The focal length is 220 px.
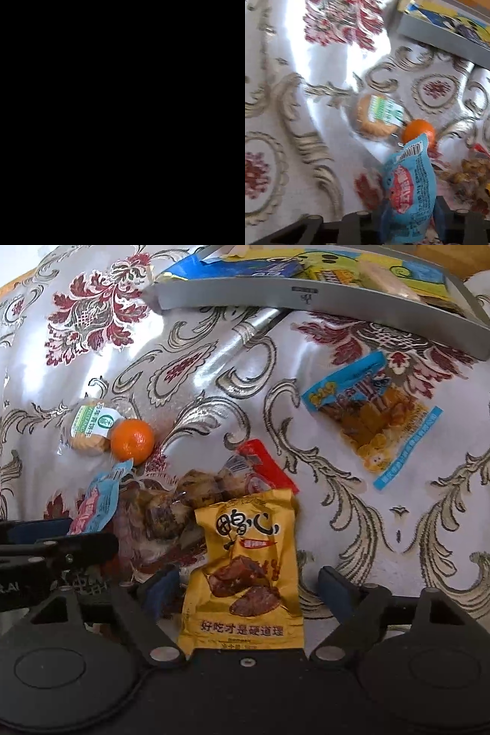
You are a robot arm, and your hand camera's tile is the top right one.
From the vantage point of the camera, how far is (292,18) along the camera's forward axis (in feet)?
0.757

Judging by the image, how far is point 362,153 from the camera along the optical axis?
8.43 inches

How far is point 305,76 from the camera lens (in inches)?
9.03

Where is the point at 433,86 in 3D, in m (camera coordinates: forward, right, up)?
(0.287, 0.088, 0.050)

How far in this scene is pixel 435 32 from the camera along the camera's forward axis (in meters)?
0.308

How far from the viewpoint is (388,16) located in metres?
0.334

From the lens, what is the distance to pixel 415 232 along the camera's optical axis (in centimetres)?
12.6

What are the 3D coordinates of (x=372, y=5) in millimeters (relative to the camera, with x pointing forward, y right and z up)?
(317, -1, 185)

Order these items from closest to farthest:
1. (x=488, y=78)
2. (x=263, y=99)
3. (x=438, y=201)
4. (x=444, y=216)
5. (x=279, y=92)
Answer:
(x=444, y=216) → (x=438, y=201) → (x=279, y=92) → (x=263, y=99) → (x=488, y=78)

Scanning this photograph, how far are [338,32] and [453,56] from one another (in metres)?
0.191

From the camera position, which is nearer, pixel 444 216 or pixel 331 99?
pixel 444 216

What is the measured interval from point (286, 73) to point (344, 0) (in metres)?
0.186

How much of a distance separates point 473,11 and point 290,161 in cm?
54.2

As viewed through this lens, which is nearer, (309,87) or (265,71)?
(265,71)

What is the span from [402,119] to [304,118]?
12.3 cm

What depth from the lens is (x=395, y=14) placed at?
32.8 cm

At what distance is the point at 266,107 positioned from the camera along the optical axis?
20.0 centimetres

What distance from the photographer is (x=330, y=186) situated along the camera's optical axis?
0.474ft

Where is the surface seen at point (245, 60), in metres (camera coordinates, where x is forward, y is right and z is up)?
(0.217, -0.141, 0.073)

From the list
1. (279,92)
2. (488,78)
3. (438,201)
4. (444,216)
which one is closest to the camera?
(444,216)

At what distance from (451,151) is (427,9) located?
355 mm

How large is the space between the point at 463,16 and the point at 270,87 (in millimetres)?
493

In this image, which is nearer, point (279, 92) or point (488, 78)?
point (279, 92)
